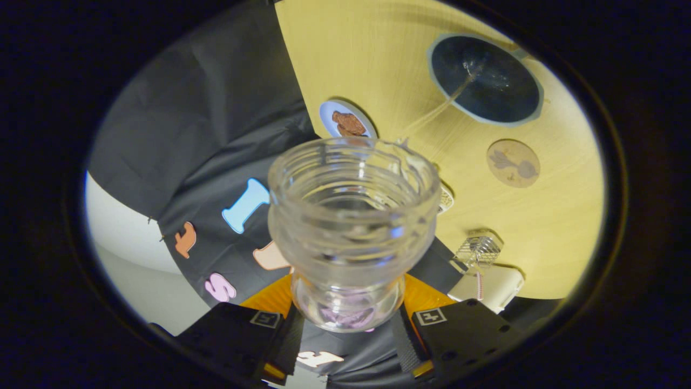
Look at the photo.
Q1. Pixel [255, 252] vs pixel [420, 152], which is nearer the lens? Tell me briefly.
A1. Pixel [420, 152].

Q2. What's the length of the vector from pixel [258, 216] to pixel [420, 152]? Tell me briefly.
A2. approx 72 cm

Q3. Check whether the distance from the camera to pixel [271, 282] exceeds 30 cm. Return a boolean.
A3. true

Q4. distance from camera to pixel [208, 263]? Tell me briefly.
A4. It's roughly 70 cm from the lens.

